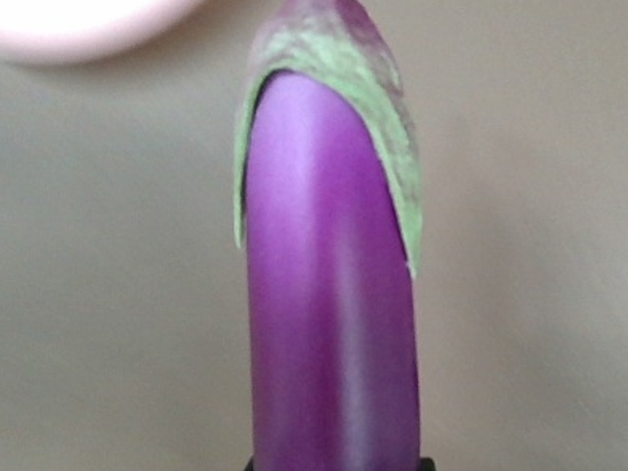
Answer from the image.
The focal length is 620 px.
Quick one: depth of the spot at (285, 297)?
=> 0.109 metres from the camera.
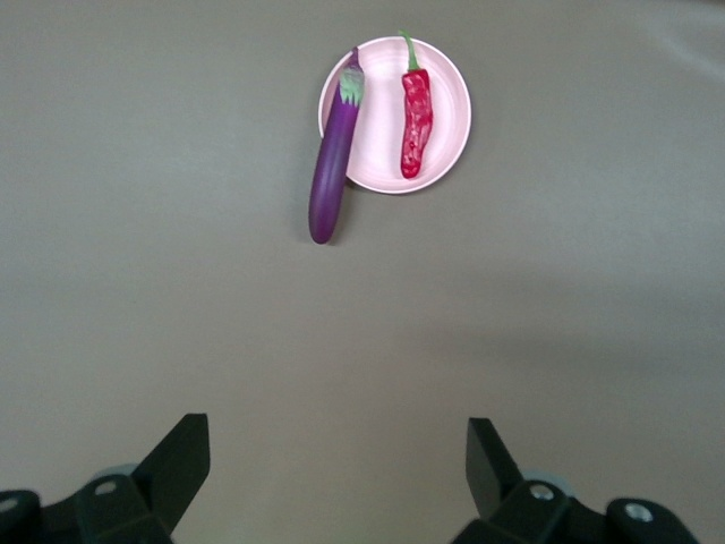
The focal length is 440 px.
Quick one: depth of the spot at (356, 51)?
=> 0.554 metres from the camera.
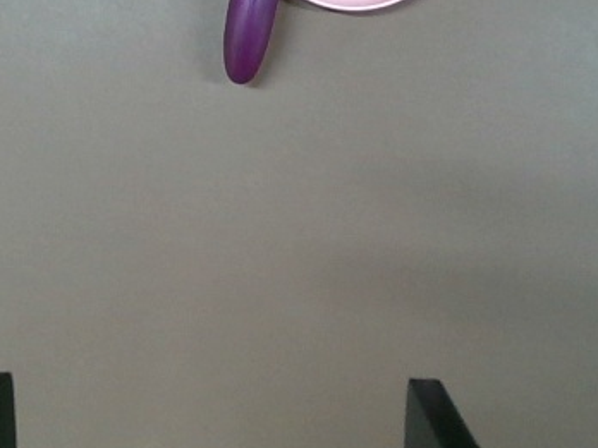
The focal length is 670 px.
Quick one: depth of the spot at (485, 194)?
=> 0.646 metres from the camera.
